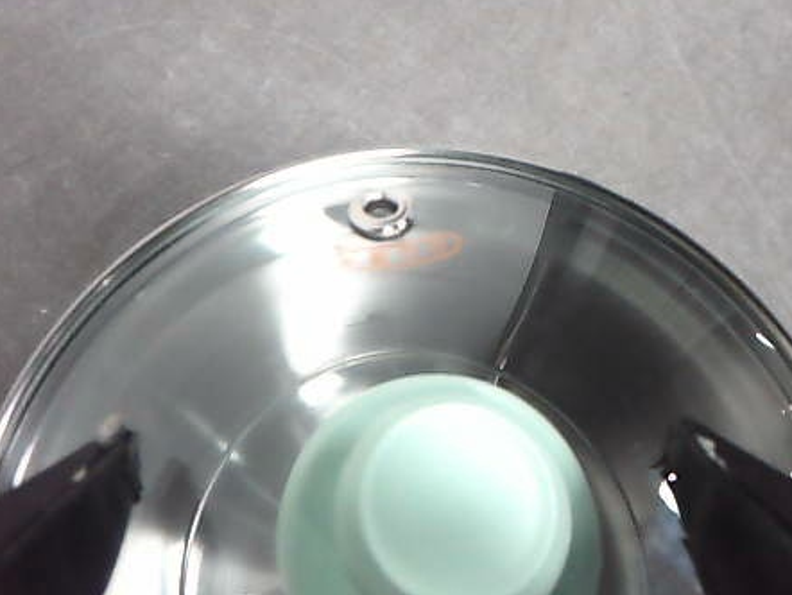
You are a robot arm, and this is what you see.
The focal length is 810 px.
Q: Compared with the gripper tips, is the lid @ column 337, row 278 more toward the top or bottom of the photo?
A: top
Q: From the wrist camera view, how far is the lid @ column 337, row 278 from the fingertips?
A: 68 millimeters
